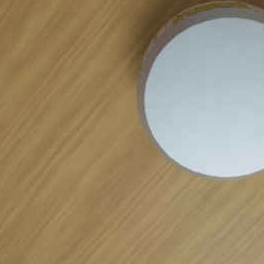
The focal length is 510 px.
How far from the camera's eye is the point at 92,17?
0.853 ft

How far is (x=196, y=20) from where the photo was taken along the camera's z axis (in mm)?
223

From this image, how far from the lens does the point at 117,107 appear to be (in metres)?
0.276

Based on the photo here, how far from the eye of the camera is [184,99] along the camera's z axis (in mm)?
235

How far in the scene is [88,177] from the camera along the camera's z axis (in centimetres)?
29.3

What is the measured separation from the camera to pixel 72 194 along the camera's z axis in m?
0.297
